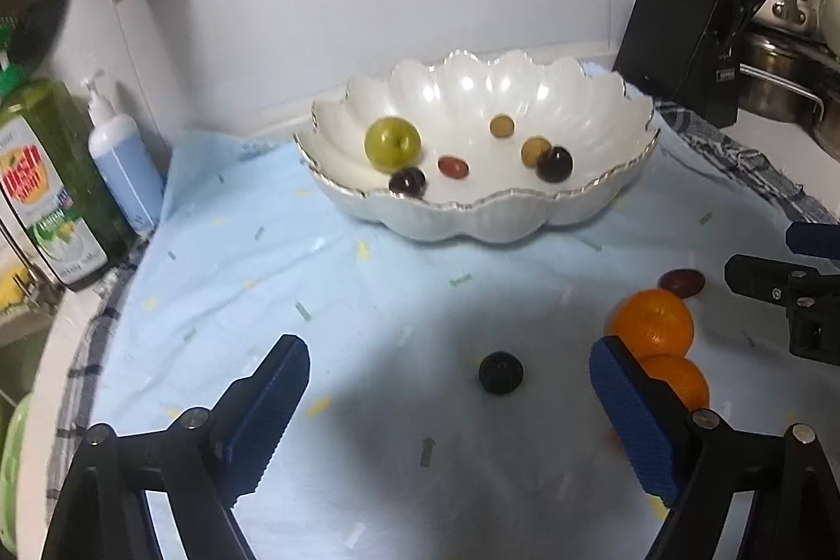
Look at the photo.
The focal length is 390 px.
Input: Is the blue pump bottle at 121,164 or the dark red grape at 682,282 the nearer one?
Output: the dark red grape
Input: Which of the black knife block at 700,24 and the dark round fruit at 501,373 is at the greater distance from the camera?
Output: the black knife block
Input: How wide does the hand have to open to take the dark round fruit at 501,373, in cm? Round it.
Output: 2 cm
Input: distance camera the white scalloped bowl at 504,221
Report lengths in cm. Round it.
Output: 21 cm
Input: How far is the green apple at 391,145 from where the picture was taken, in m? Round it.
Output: 0.31 m
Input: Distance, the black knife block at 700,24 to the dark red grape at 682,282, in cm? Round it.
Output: 29 cm
